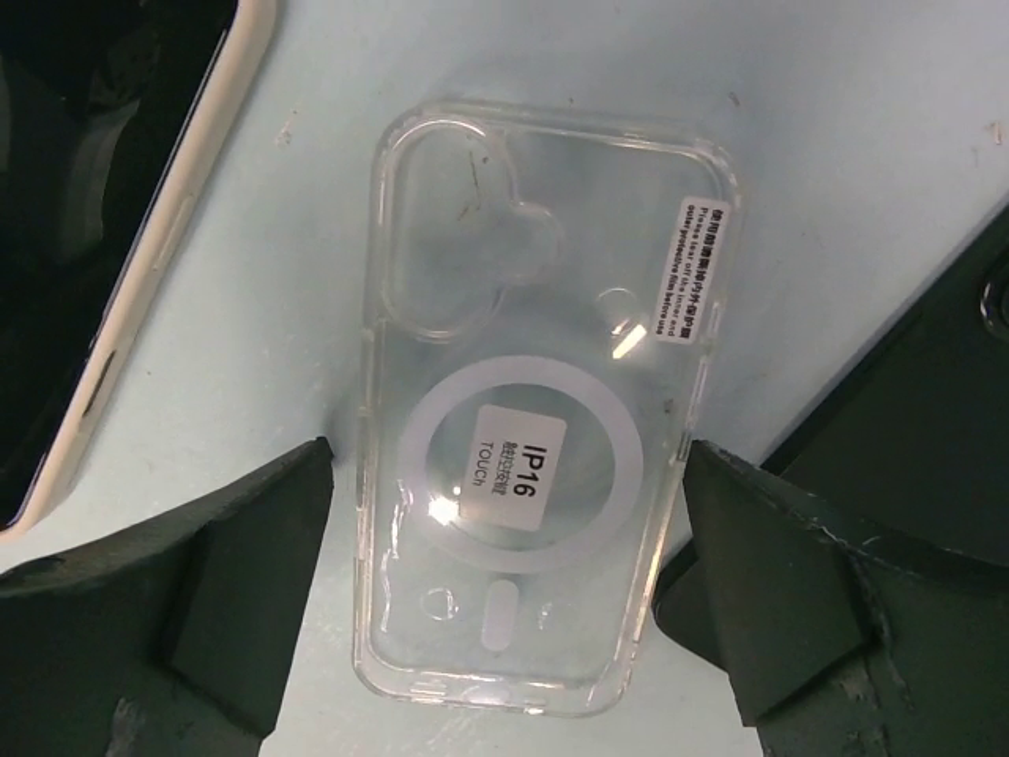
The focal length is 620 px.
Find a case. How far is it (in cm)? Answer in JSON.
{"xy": [552, 248], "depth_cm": 13.2}
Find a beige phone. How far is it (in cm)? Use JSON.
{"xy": [246, 40], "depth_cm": 11.1}
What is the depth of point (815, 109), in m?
0.124
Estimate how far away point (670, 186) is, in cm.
12.8
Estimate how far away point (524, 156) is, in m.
0.126
